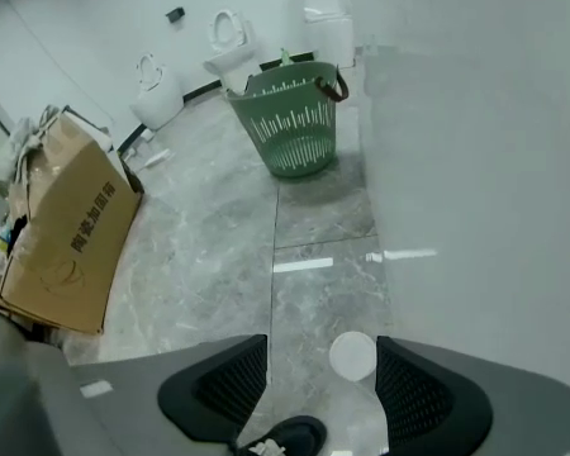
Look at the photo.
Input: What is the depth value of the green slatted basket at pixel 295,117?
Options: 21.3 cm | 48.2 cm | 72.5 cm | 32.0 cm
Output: 48.2 cm
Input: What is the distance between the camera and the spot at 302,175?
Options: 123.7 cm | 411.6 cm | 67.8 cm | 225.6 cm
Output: 67.8 cm
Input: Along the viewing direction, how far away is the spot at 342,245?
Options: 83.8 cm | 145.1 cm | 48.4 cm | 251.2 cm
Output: 48.4 cm
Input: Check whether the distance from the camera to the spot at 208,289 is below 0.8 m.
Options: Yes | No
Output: Yes
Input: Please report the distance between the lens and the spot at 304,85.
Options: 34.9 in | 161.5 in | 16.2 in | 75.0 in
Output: 16.2 in
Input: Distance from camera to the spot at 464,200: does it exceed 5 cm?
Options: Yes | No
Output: Yes
